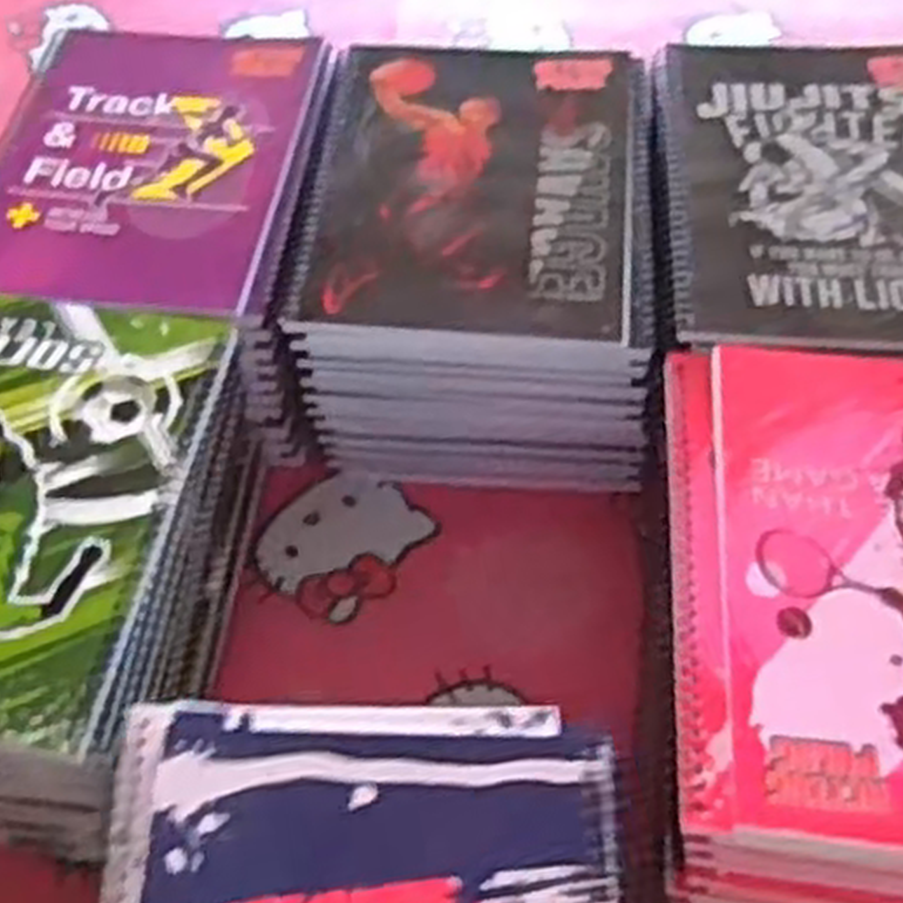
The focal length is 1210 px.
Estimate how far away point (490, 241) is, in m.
0.56
